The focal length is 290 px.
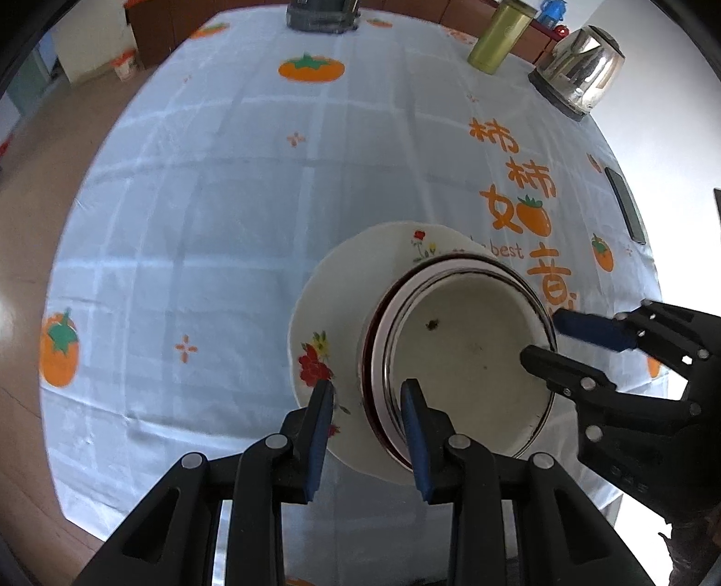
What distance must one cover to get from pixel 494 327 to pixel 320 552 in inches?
8.79

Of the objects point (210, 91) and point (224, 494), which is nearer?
point (224, 494)

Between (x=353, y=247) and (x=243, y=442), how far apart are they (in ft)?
0.53

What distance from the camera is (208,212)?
0.22 meters

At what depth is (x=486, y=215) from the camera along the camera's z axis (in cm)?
26.3

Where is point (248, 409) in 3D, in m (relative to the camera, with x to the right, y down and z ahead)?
(-0.083, 0.084, 0.184)

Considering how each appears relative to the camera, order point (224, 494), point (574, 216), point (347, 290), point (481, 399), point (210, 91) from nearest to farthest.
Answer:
point (224, 494) → point (481, 399) → point (347, 290) → point (210, 91) → point (574, 216)

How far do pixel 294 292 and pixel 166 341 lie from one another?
114mm

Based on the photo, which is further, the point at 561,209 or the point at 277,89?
the point at 561,209

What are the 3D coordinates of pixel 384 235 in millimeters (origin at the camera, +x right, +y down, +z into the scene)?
(16, -39, 191)

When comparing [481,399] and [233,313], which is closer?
[481,399]

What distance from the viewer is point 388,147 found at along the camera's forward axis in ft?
0.87

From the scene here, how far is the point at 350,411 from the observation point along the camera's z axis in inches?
6.56

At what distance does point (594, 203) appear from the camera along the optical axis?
1.057ft

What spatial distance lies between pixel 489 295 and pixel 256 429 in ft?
0.60

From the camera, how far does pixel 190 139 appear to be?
0.24 metres

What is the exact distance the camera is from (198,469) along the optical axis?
58 millimetres

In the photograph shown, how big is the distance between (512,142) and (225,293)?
390 mm

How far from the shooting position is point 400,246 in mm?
196

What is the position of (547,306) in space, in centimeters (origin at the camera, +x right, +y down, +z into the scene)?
(19.3, 1.1, 24.8)

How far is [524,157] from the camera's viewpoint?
30.7 centimetres

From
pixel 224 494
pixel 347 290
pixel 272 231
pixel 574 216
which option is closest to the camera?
pixel 224 494

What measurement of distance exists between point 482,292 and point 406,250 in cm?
6.4
